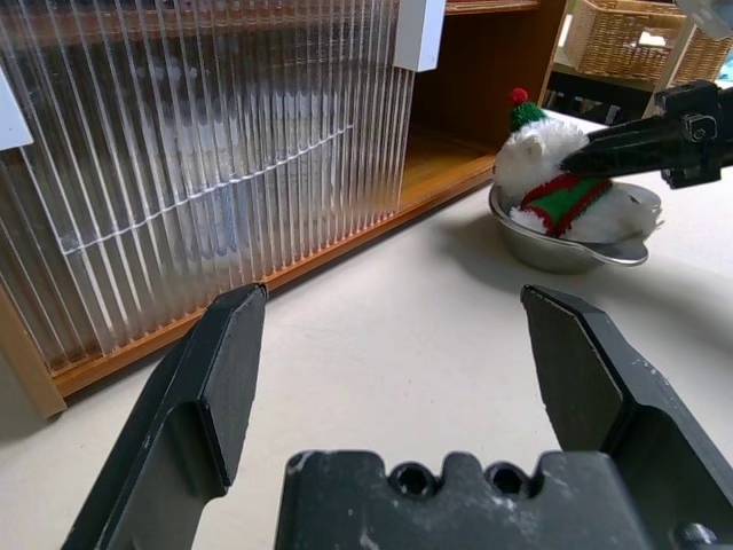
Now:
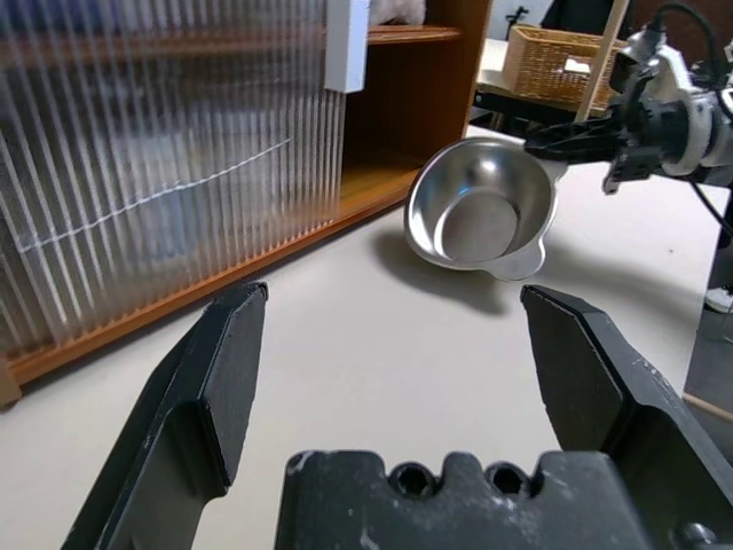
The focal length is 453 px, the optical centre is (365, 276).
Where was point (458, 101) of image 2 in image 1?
[533, 81]
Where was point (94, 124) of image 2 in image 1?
[142, 109]
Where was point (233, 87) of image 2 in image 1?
[294, 66]
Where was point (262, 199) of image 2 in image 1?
[321, 191]
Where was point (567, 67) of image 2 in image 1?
[641, 40]
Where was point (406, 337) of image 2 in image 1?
[480, 353]
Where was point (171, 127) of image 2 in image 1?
[226, 112]
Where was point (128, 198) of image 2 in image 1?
[178, 193]
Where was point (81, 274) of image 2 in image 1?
[128, 277]
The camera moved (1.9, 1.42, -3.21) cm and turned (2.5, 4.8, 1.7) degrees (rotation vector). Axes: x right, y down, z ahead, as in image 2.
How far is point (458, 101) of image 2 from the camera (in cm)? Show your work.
Match in image 1: (533, 81)
Lens distortion: small
Corrected for the turn = (533, 81) rotated by (-2.5, -4.8, -1.7) degrees = (483, 105)
Shift in x = 483 − 458 = 25 px
Pixels from centre = 483 − 365 = 118 px
Depth = (focal length × move right − pixels from centre × move ahead) ÷ shift = (453 × 1.9 − 118 × (-3.21)) ÷ 25 = (860.7 − (-378.78)) ÷ 25 = 1239.48 ÷ 25 = 49.6 cm
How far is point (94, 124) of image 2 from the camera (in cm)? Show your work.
Match in image 1: (142, 109)
Lens distortion: small
Corrected for the turn = (142, 109) rotated by (-2.5, -4.8, -1.7) degrees = (92, 131)
Shift in y = 131 − 124 = 7 px, too small to triangulate
Depth by eye ≈ 21.6 cm
